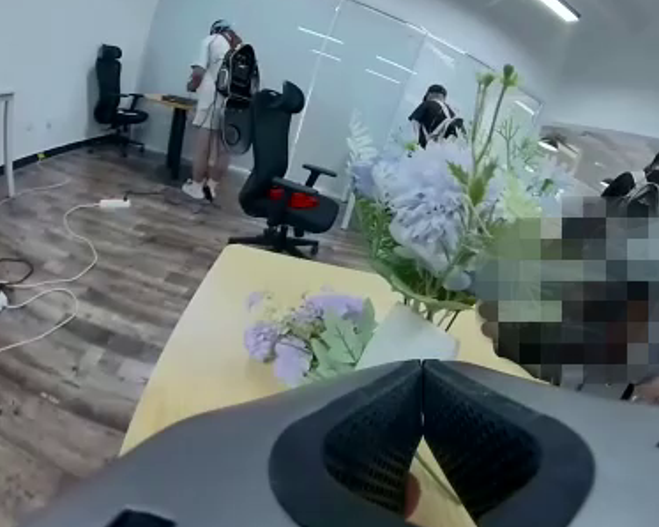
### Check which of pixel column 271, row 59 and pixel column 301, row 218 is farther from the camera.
pixel column 271, row 59

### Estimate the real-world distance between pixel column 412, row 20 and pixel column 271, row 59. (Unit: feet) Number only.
6.4

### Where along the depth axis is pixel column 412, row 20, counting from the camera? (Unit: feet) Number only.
8.5

